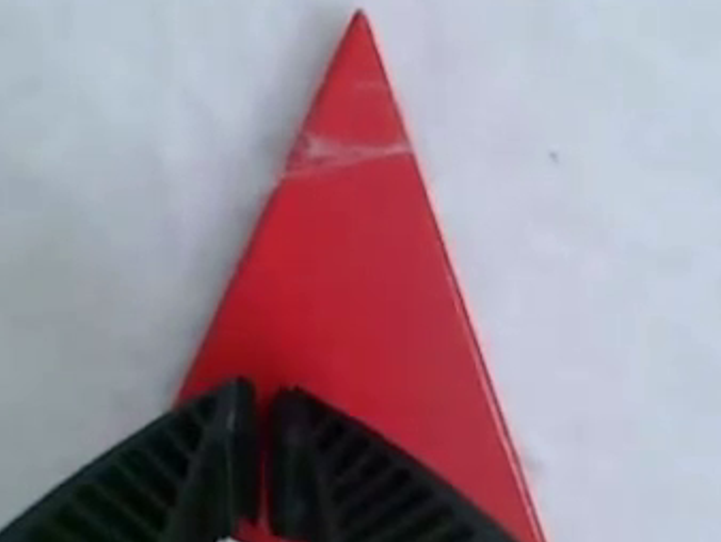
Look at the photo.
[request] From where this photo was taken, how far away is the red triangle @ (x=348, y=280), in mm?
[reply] around 125 millimeters
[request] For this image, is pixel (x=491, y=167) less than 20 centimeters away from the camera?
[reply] yes
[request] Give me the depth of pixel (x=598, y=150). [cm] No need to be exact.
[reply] around 12 centimeters
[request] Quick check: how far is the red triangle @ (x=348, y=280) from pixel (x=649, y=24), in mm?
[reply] around 49 millimeters
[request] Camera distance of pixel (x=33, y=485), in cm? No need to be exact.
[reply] around 13 centimeters
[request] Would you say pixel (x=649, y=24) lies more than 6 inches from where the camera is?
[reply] no
